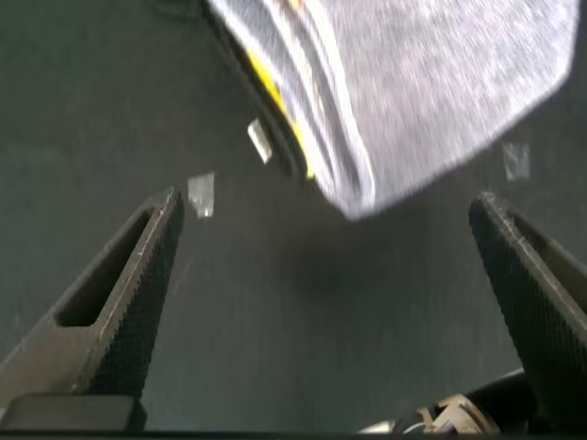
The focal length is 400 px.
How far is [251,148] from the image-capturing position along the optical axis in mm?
264

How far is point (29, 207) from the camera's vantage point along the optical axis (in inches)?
9.90

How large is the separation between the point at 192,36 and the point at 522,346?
239mm

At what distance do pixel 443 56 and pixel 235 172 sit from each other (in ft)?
0.516

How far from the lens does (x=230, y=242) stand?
0.276 m

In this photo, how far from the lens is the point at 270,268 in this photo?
28.4 cm

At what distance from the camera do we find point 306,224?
281 mm

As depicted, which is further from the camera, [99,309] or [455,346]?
[455,346]

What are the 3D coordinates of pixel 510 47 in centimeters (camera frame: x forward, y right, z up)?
(26.3, 14.5, 11.6)

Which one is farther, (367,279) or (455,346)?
(455,346)

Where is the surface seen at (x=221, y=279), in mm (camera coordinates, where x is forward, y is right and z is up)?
(280, -51, -42)

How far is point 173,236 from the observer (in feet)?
0.372

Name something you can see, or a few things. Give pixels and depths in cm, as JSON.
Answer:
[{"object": "grey towel", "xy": [421, 84], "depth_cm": 26.3}]

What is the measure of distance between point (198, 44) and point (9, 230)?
17.1 centimetres

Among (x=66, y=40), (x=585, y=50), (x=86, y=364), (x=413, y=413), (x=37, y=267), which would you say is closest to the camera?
(x=86, y=364)

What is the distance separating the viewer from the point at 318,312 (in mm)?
297

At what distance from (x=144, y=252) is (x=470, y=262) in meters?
0.274

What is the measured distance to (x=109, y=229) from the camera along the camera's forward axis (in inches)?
10.31
